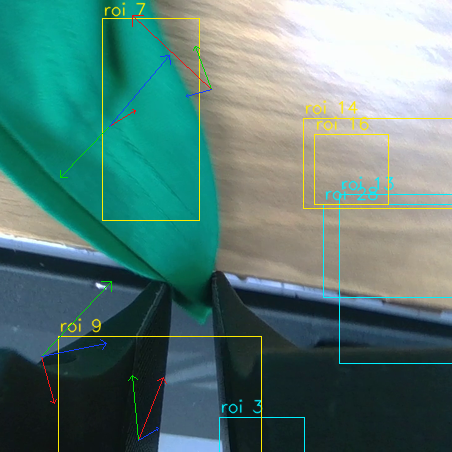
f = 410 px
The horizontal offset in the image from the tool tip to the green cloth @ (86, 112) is 1.1in left.
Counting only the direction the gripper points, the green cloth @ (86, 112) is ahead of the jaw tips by 0.6in.
